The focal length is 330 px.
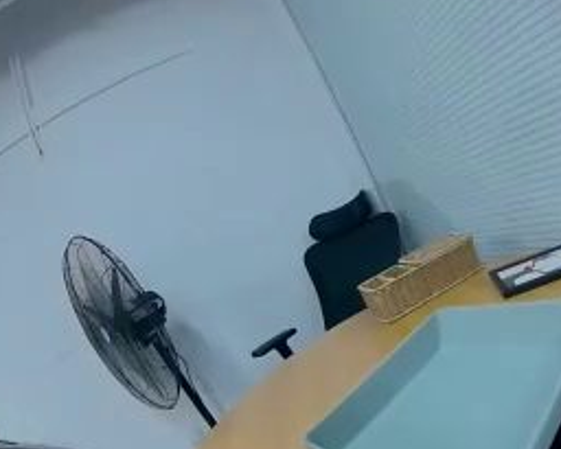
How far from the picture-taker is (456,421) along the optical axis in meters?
0.18

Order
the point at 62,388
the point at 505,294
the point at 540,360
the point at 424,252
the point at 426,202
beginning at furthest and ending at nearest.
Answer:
the point at 62,388, the point at 426,202, the point at 424,252, the point at 505,294, the point at 540,360

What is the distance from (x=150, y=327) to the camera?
1217 mm

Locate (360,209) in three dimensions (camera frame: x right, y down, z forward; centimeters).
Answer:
(36.2, -7.6, 149.8)

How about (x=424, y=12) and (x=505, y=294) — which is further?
(x=424, y=12)

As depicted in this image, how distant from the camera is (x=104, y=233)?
1.54m

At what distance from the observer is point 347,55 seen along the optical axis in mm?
1267

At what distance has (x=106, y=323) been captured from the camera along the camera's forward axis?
123.3cm

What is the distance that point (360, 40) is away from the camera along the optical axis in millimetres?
1128

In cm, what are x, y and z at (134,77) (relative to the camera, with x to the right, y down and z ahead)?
(-75.0, -74.9, 165.9)

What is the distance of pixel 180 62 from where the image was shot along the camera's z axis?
1.69 meters

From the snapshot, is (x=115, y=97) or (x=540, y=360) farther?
(x=115, y=97)

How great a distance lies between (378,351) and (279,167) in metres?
1.19

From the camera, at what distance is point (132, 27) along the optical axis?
169.5 cm

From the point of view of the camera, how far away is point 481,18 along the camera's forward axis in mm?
614

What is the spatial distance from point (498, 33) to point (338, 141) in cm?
100.5

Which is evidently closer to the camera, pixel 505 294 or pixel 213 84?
pixel 505 294

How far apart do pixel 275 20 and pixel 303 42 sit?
0.24 meters

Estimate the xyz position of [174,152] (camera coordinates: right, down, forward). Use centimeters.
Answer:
(-50.9, -34.8, 161.6)

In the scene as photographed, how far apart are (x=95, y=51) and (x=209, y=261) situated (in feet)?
4.19

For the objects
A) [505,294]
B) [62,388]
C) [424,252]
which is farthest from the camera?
[62,388]

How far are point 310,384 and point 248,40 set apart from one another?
171.7 cm

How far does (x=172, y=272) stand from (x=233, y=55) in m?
1.12
